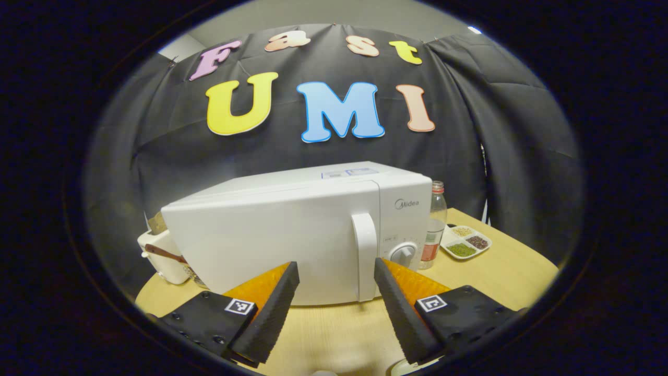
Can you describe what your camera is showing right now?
Two gripper fingers point toward a white appliance with a handle and a dial on a wooden table, with a bottle and a divided dish to its right and colorful letters on a black curtain behind.
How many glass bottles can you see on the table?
There is one glass bottle.
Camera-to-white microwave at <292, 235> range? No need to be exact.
7 inches.
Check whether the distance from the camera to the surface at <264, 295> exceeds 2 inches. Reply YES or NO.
YES.
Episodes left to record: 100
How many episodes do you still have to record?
100 episodes
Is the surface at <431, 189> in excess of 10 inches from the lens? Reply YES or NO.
NO.
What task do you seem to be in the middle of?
Possibly opening the microwave door
